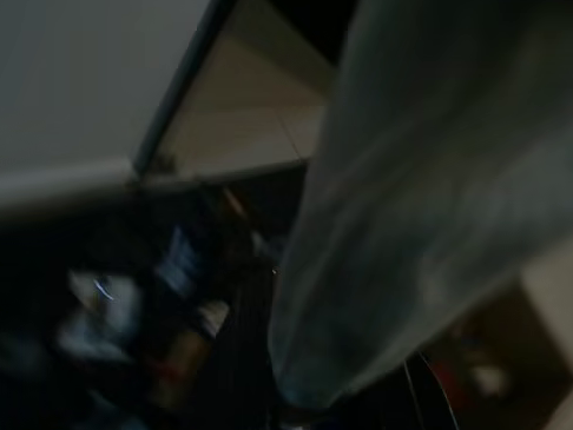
Are the camera and the spot at (218, 293) separated by more than 30 centimetres? True or false? true
What's the camera's distance to the spot at (489, 35)? 6.0 centimetres
How distant is the spot at (38, 361) from the spot at (524, 0)? 49.8 centimetres
Which is the closer of the two, the spot at (211, 17) or the spot at (171, 260)? the spot at (211, 17)
Checking: how far is the spot at (524, 0) from my camera right now? 5.8 centimetres
Estimate how far from the lens the spot at (38, 361) is. 44.6 centimetres
